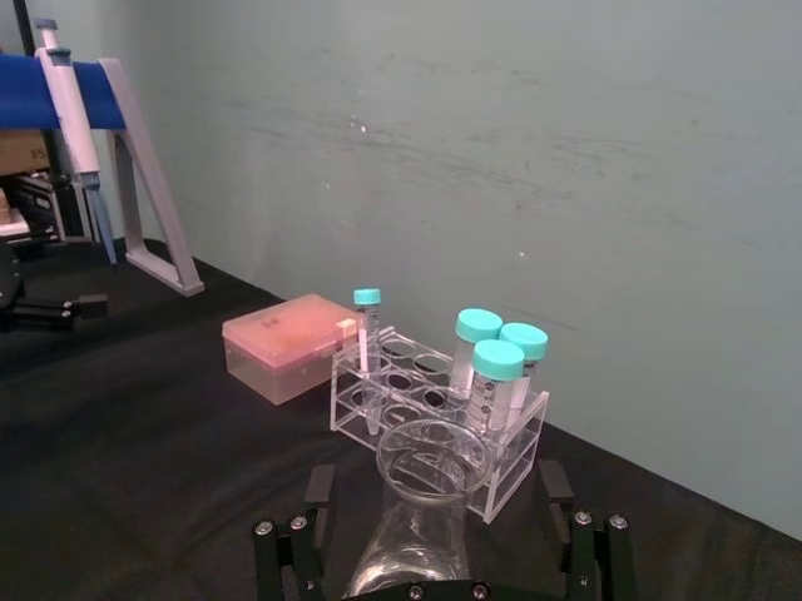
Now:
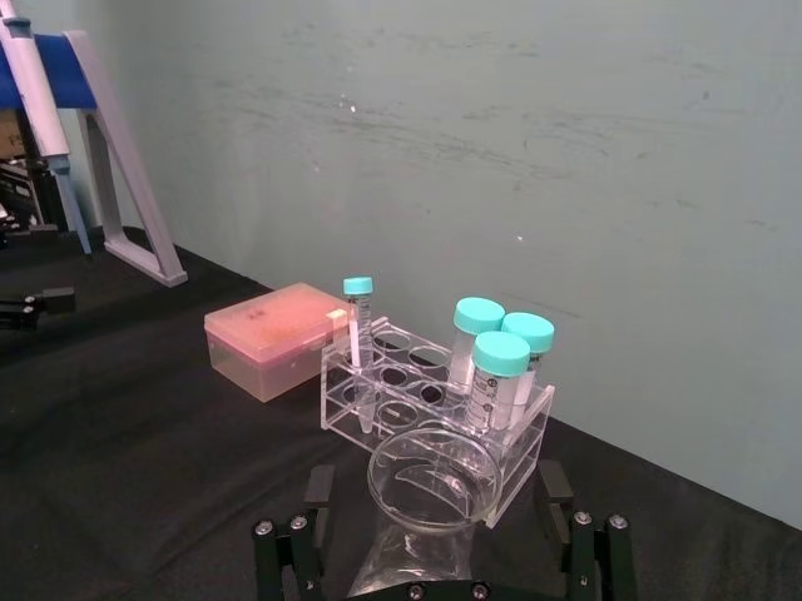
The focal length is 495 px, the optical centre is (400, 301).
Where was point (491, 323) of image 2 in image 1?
[490, 332]
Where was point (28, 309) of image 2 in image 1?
[66, 314]
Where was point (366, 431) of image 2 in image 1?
[372, 432]
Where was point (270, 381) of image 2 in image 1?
[282, 385]
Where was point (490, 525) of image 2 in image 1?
[487, 520]
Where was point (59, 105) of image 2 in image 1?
[92, 127]
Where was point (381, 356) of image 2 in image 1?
[388, 362]
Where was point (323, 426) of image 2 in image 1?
[333, 427]
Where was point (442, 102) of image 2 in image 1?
[449, 124]
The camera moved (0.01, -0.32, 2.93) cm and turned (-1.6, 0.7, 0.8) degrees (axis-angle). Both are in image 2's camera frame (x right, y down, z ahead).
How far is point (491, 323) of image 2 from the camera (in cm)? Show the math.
In image 1: (490, 332)
Lens distortion: small
Without the rotation = (490, 332) rotated by (1.6, -0.7, -0.8) degrees = (484, 317)
Shift in x = 484 - 491 = -7 px, too small to triangulate
Estimated depth: about 32.6 cm
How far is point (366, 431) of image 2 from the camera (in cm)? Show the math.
In image 1: (372, 432)
Lens distortion: small
Without the rotation = (372, 432) rotated by (1.6, -0.7, -0.8) degrees = (368, 418)
Shift in y = 418 - 431 = -13 px
Pixels from centre = 418 - 301 = 117 px
Depth = (focal length * move down - pixels from centre * move ahead) / shift = (495 * (-0.32) - 117 * 2.93) / (-13) = (-158.4 - 342.81) / (-13) = -501.21 / (-13) = 38.6 cm
